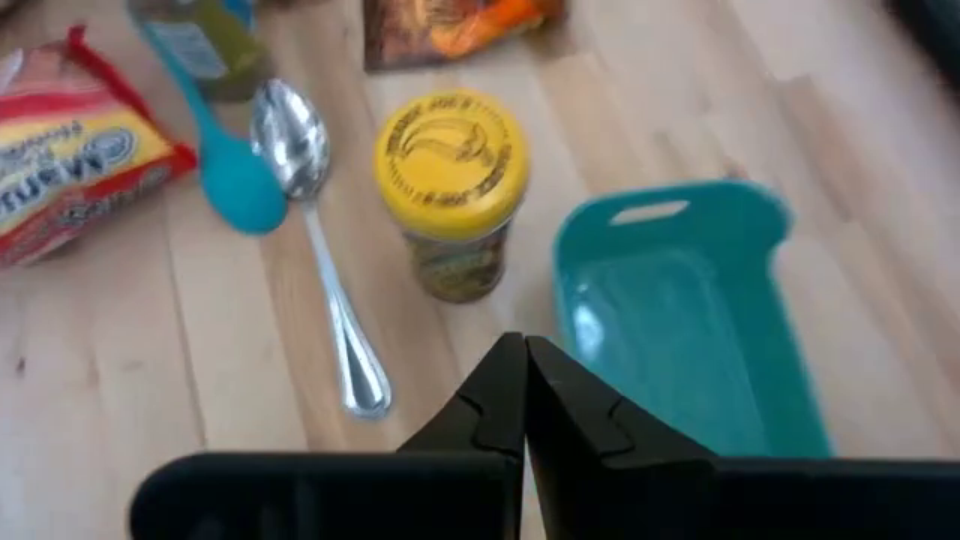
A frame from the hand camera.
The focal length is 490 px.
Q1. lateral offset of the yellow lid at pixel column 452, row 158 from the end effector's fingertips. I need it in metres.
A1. left 0.019m

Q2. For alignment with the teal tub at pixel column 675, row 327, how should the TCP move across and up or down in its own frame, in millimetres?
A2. right 88mm and down 57mm

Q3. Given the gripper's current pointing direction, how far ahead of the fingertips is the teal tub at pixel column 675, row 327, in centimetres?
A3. 12.5cm

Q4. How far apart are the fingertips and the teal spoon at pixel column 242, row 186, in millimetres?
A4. 204mm

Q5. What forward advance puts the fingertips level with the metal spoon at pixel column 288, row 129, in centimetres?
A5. 16.6cm

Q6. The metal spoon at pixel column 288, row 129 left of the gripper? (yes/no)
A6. yes

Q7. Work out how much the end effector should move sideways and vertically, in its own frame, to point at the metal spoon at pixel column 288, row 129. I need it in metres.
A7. left 0.110m and up 0.036m

